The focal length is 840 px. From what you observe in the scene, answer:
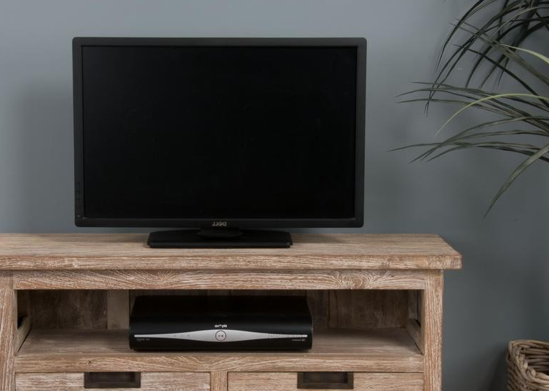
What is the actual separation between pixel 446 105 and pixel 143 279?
98 centimetres

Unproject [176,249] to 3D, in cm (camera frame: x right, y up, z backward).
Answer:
(-25, -14, -213)

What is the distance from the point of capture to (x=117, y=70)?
2.13 m

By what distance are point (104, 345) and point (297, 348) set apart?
508mm

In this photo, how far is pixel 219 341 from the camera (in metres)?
2.09

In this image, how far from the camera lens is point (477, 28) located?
2.37 meters

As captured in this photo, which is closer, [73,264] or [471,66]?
[73,264]

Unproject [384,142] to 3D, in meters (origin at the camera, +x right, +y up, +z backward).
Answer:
(0.31, 0.15, -2.39)

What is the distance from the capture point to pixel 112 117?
215 centimetres

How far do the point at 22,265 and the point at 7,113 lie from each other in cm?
53

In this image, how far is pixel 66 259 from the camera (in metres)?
2.00

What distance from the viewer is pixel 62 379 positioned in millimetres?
2075

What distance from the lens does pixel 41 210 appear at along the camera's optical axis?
2.34 metres

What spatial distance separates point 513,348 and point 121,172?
116 cm

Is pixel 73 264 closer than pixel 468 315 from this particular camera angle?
Yes

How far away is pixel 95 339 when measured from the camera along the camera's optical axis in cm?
224

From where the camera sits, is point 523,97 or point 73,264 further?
point 523,97

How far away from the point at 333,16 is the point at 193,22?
15.2 inches

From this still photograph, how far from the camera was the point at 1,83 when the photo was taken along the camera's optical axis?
2.30 m

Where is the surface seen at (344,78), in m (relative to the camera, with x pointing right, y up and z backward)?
(0.18, 0.30, -2.17)

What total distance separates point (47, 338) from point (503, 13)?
57.1 inches
